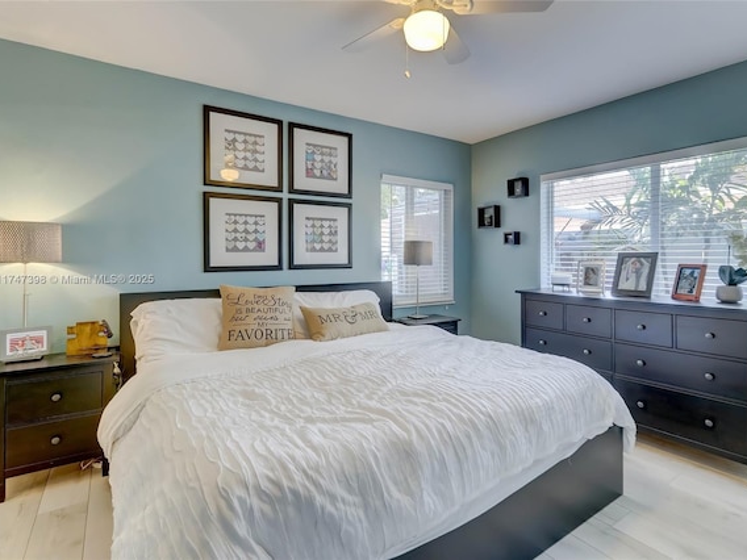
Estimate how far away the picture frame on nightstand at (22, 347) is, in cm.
239.3
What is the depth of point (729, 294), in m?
2.570
